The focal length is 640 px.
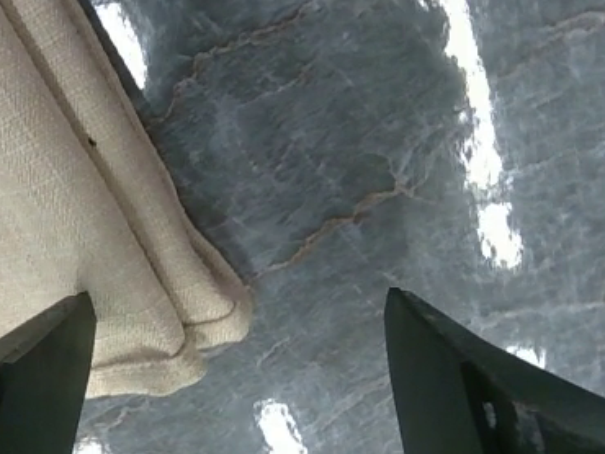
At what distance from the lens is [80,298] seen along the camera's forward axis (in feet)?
0.45

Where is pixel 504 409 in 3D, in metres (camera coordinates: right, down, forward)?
(0.027, 0.024, 0.088)

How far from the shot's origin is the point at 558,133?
0.495 ft

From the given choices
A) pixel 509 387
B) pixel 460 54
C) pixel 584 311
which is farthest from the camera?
pixel 584 311

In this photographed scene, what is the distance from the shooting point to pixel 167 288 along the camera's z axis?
15.1 centimetres

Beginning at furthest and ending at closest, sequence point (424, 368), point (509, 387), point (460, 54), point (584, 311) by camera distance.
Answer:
point (584, 311), point (460, 54), point (424, 368), point (509, 387)

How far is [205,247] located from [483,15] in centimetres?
8.2

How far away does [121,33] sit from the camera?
0.14m

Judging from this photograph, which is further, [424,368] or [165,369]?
[165,369]

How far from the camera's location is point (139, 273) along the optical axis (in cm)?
14.4

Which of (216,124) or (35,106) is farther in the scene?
(216,124)

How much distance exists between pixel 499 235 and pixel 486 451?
0.08 m

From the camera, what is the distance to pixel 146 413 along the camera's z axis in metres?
0.19

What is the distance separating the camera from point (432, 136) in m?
0.15

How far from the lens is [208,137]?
0.496 feet

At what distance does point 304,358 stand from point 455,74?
0.275 ft

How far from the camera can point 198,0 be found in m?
0.14

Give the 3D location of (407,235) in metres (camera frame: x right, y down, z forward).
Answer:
(0.026, 0.002, 0.162)

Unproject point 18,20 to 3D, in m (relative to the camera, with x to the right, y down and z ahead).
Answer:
(-0.059, -0.043, 0.127)

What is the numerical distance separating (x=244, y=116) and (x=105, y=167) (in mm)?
34

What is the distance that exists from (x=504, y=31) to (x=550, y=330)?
79 millimetres

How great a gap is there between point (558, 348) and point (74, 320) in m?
0.12

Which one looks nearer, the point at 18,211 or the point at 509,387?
the point at 509,387
